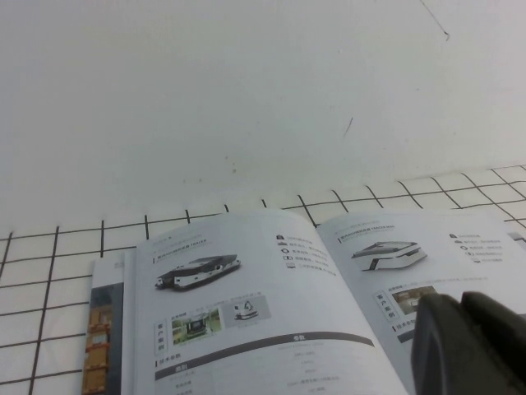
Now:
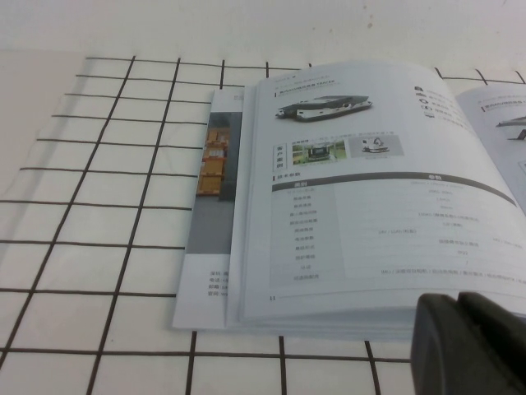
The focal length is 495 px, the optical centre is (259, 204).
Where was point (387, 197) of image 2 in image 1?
[259, 370]
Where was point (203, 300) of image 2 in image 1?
out of view
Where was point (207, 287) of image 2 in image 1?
out of view
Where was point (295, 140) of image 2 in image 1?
[174, 314]
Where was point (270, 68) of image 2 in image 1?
[150, 223]
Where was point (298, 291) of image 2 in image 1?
out of view
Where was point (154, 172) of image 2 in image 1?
[37, 375]
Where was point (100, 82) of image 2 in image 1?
out of view
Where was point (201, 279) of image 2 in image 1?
out of view
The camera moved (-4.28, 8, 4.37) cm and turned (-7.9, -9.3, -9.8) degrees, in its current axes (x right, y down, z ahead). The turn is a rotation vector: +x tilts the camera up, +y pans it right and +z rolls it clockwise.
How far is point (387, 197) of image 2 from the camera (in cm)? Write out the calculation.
Match in image 1: (259, 370)
Lens distortion: small
Without the rotation = (259, 370) rotated by (7.9, 9.3, 9.8) degrees = (316, 303)
Shift in y = 303 - 197 = 106 px
Pixels from centre = 303 - 204 = 99 px
Depth = (focal length * move down - pixels from centre * move ahead) / shift = (495 * 8 - 99 * 4.37) / 106 = (3960 - 432.63) / 106 = 3527.37 / 106 = 33.3 cm
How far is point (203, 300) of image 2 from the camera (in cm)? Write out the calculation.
Match in image 1: out of view, so can't triangulate
Depth by eye: about 30.4 cm
